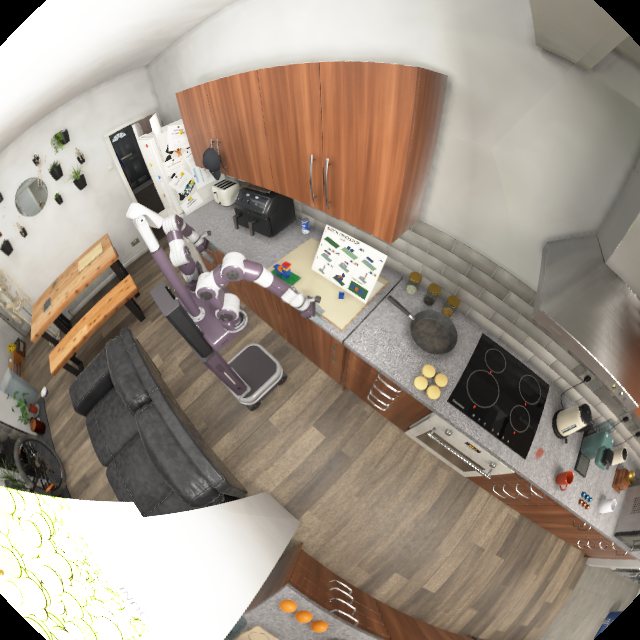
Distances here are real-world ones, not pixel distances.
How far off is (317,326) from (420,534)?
180.0 centimetres

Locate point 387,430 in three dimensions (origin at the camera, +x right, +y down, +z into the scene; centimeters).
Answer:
(54.4, 89.0, 186.3)

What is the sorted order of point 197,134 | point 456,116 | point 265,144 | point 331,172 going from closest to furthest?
point 456,116, point 331,172, point 265,144, point 197,134

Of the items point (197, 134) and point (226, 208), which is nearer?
point (197, 134)

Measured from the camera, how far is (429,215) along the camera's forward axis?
112.6cm

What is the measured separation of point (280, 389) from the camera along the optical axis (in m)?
2.095

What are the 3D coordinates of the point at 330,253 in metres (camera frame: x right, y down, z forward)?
(0.062, -0.392, 1.461)

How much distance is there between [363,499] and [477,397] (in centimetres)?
117.4

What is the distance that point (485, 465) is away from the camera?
1.047 metres

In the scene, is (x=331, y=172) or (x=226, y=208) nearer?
(x=331, y=172)

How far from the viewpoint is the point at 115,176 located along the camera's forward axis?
7.360ft

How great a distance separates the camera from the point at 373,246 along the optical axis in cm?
155.9

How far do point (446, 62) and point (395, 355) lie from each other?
1378 millimetres

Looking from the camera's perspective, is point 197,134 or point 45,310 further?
point 45,310

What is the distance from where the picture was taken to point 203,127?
135.0cm

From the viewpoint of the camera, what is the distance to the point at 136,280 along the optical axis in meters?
2.960

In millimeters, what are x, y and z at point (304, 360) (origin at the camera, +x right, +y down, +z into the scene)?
(-138, 361, 2241)

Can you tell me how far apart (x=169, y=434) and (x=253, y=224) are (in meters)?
1.440

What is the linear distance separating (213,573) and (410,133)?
4.799 ft

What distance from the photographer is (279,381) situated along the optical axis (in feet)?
6.651

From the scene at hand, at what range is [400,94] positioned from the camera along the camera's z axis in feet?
1.816

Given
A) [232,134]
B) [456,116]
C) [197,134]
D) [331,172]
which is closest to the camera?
[456,116]

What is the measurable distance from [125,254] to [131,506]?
155.99 inches
